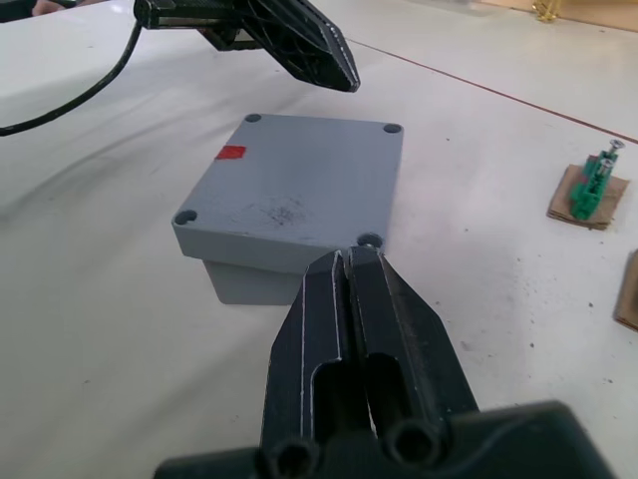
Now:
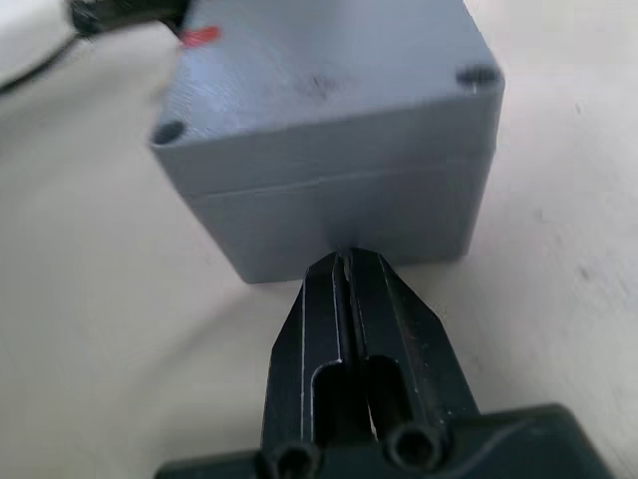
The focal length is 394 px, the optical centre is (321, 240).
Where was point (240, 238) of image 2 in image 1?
moved
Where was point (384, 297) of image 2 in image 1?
on the gripper
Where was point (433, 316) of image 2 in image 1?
on the gripper
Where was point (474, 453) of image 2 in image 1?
on the gripper
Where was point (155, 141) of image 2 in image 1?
moved
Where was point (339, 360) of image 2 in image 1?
on the gripper
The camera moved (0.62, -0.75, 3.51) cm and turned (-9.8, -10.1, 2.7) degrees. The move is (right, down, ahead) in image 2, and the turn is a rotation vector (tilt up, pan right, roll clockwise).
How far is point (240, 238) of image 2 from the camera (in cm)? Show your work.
In image 1: it moved, so can't triangulate
Depth by eye ≈ 9.6 cm
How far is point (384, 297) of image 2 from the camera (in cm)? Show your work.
In image 1: it moves with the camera, so can't triangulate
Depth by eye ≈ 7.1 cm
